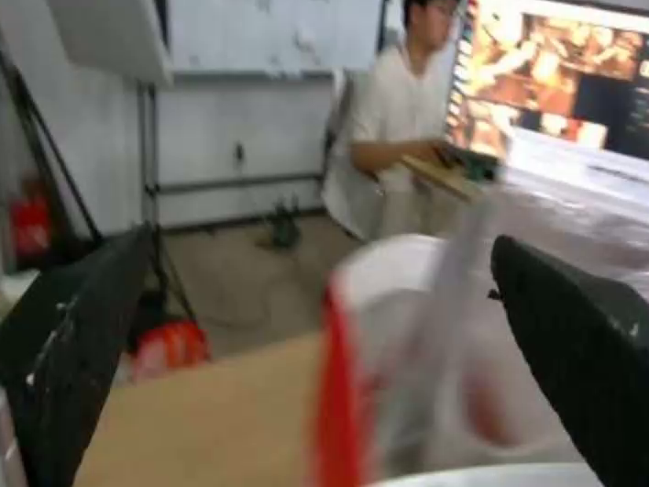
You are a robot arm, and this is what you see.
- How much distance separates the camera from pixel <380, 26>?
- 313 cm.
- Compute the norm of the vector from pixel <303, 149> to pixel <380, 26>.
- 82 cm.
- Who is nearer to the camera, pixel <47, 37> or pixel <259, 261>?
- Pixel <47, 37>.
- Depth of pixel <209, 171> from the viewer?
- 286 cm.
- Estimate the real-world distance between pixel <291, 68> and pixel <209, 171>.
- 72 cm.
